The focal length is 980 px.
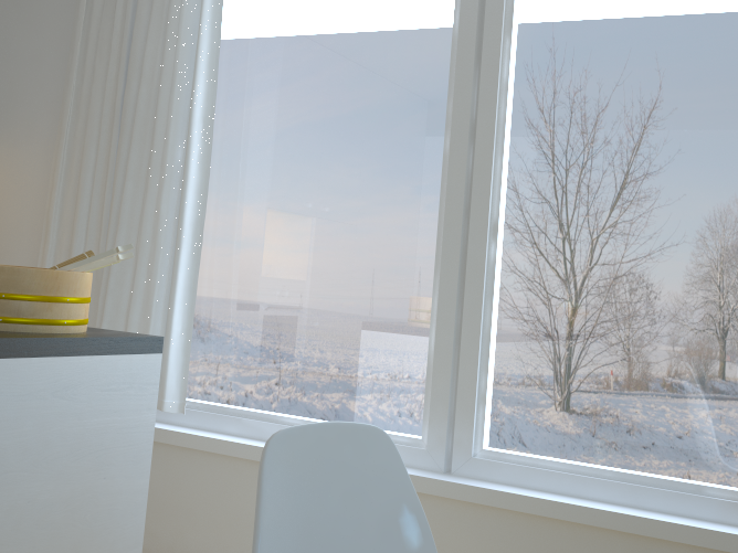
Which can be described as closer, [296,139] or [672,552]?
[672,552]

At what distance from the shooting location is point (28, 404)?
1.97m

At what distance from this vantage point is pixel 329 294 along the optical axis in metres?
3.42

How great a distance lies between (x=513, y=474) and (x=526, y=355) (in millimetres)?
360

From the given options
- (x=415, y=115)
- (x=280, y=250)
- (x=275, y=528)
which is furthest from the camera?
(x=280, y=250)

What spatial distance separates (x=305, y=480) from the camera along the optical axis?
4.78ft

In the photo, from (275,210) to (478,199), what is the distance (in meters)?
0.79

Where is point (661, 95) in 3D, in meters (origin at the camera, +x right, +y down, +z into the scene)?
(0.88, -0.55, 2.95)

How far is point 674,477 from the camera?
9.49ft

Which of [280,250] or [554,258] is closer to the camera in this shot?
[554,258]

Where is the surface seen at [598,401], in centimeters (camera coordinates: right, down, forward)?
(69, 37, 300)

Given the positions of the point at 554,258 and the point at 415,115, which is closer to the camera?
the point at 554,258

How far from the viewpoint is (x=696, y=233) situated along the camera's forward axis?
114 inches

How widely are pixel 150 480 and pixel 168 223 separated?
0.94 m

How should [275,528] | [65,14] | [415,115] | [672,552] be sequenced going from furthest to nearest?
[65,14], [415,115], [672,552], [275,528]

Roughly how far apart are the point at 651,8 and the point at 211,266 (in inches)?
70.4

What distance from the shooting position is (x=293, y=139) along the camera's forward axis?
352cm

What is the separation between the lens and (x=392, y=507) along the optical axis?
155 cm

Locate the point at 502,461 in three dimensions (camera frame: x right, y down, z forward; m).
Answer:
(0.41, 0.57, 3.10)

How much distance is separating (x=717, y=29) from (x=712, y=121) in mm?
280

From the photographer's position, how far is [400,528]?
1552mm

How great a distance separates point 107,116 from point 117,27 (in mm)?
354

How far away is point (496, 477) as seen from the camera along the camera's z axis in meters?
3.09
